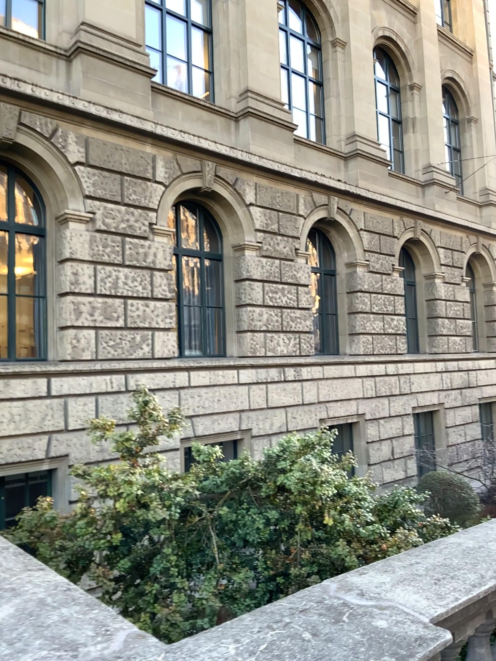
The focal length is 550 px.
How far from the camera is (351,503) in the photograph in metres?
2.89

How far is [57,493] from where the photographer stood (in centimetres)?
342

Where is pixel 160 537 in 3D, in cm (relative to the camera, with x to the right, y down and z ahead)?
(-42, 104, 268)

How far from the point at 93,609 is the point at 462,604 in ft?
3.18

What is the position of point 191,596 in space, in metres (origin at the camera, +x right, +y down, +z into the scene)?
(-0.26, 1.27, 2.57)

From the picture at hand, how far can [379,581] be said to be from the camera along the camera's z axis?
155 centimetres

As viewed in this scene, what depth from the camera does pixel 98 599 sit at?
2.71 meters

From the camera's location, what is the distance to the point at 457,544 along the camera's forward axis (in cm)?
188

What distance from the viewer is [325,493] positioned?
9.14 feet

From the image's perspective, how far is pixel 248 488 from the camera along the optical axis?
3111 millimetres

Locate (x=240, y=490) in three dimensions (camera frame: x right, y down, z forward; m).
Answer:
(-0.04, 0.93, 3.08)

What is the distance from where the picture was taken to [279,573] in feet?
9.26

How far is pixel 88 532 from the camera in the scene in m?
2.76

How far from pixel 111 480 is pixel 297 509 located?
0.93m
